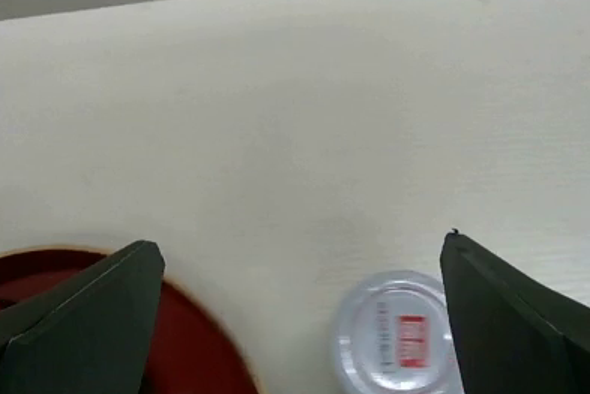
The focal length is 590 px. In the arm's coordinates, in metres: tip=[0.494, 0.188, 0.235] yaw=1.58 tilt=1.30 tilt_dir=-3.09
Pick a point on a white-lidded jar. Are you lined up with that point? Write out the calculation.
White-lidded jar: at (395, 361)
Where the gripper would land if lowered vertically: (354, 328)
Offset right in the picture ≈ 0.017 m
Offset up in the picture ≈ -0.014 m
Picture right, in the arm's axes = (cos(yaw), sin(yaw)) = (cos(1.58), sin(1.58)) = (-0.009, 1.000)
Picture up, in the arm's axes = (-sin(yaw), cos(yaw)) = (-1.000, -0.009)
Move = offset right × picture right + offset up × picture up = 0.017 × (-0.009, 1.000) + (-0.014) × (-1.000, -0.009) = (0.014, 0.017) m
Target = tip + move = (0.494, 0.188) + (0.014, 0.017) = (0.508, 0.205) m
Length of the move = √(0.014² + 0.017²) = 0.022 m
Lined up (within 0.02 m)? 0.022 ≥ 0.02, so no
